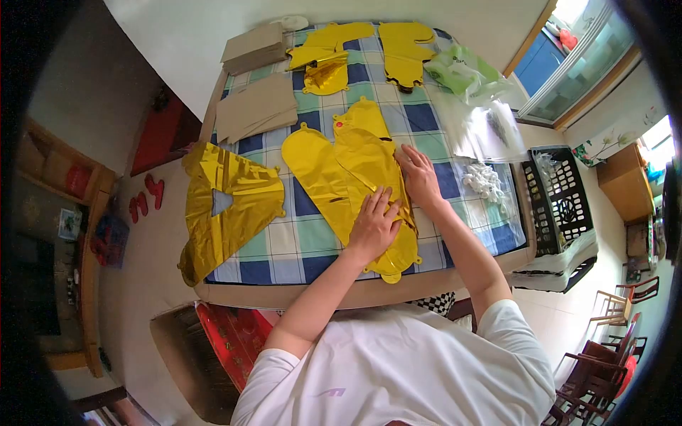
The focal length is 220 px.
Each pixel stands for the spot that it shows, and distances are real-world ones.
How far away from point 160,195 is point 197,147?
55.44 inches

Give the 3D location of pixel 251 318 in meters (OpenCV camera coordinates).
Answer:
(-0.329, 0.374, 0.642)

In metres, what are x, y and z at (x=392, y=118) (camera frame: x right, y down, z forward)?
(0.114, -0.234, 0.505)

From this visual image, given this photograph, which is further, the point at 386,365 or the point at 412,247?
the point at 412,247

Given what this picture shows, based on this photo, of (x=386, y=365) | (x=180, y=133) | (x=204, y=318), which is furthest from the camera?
(x=180, y=133)

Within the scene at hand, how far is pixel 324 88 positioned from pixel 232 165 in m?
0.318

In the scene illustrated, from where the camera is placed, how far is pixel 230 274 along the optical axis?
0.425 m

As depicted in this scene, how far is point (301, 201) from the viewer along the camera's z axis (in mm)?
458

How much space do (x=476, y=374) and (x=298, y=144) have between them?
54.0cm

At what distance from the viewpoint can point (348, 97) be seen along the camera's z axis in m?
0.514

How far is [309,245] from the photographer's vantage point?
438mm

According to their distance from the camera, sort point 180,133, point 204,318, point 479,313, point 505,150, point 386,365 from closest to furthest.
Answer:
1. point 386,365
2. point 479,313
3. point 204,318
4. point 505,150
5. point 180,133

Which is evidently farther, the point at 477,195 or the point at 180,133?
the point at 180,133

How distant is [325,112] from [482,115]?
458mm

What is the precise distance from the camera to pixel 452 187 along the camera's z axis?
46.0cm

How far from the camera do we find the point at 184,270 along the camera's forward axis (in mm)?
426

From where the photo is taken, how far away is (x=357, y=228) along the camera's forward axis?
422mm

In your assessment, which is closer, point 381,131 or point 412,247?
point 412,247

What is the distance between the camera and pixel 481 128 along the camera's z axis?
496 millimetres

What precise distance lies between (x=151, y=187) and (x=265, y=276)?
5.839 feet

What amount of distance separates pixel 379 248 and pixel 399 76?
1.593ft

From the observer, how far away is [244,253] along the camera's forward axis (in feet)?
1.430

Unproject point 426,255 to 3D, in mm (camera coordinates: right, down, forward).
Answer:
(167, 93, 430)
